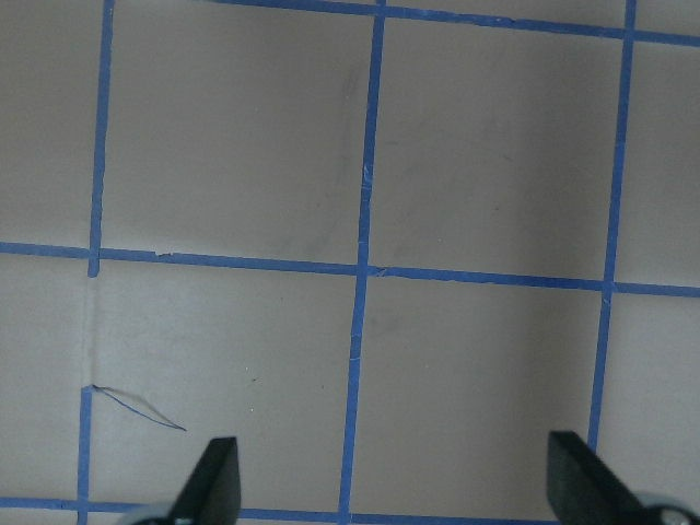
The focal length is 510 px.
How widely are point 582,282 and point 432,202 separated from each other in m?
0.17

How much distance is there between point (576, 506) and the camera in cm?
12.6

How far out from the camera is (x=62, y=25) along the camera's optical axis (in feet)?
1.49

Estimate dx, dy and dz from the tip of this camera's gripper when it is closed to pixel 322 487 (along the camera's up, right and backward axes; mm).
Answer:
(-158, -41, -328)

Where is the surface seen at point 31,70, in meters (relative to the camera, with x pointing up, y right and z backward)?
(0.172, -0.288, -0.453)

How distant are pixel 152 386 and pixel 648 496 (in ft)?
1.63

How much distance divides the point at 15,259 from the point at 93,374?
0.414 ft

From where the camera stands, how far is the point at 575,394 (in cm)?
49.6

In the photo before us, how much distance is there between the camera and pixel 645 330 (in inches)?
19.52

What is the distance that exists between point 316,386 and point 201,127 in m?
0.26

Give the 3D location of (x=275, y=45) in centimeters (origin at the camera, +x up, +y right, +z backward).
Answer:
(19.8, -7.0, -46.3)

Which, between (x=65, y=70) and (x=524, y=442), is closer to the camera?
(x=65, y=70)

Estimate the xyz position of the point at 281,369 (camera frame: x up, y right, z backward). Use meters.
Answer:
(-0.101, -0.067, -0.480)

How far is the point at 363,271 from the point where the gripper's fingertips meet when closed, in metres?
0.32

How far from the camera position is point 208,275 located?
0.47 meters

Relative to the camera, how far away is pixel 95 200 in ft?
1.52

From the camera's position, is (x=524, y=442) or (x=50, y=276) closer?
(x=50, y=276)

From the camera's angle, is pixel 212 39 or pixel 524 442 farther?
pixel 524 442

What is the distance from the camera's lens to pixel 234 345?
477 mm

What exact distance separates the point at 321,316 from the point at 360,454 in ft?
0.46

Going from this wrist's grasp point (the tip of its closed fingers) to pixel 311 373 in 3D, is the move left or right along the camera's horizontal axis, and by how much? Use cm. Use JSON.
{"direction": "left", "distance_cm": 5.1}

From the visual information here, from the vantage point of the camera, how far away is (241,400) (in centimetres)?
48.0

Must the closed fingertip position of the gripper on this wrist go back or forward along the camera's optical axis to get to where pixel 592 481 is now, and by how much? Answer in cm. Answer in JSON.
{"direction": "back", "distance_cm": 4.3}

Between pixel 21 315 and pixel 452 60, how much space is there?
461mm

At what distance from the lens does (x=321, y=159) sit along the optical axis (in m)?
0.47
